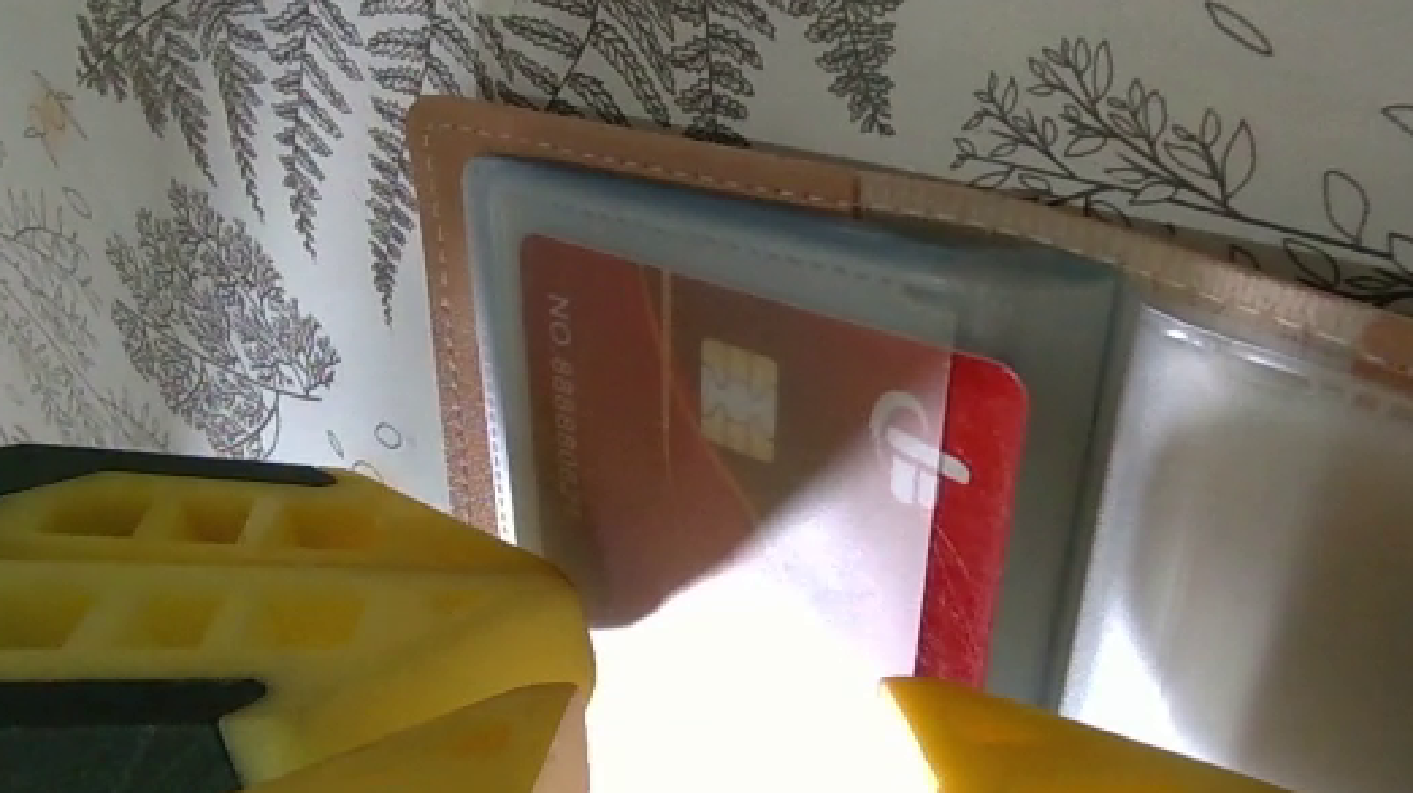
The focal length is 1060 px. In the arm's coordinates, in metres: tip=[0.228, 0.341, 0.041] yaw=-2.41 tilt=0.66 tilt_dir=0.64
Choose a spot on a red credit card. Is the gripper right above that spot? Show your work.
Red credit card: pixel (740, 426)
Going straight down, the gripper lands at: (814, 653)
Error right in the picture ≈ -0.008 m
Error up in the picture ≈ 0.022 m
Picture right, in the arm's axes = (cos(yaw), sin(yaw)) = (cos(-2.41), sin(-2.41)) = (-0.744, -0.668)
Picture up, in the arm's axes = (-sin(yaw), cos(yaw)) = (0.668, -0.744)
Move = error right × picture right + error up × picture up = -0.008 × (-0.744, -0.668) + 0.022 × (0.668, -0.744) = (0.021, -0.011) m
New position = tip + move = (0.228, 0.341) + (0.021, -0.011) = (0.249, 0.330) m
Distance to move = √(0.021² + (-0.011)²) = 0.024 m
Lined up (within 0.02 m)? 0.024 ≥ 0.02, so no
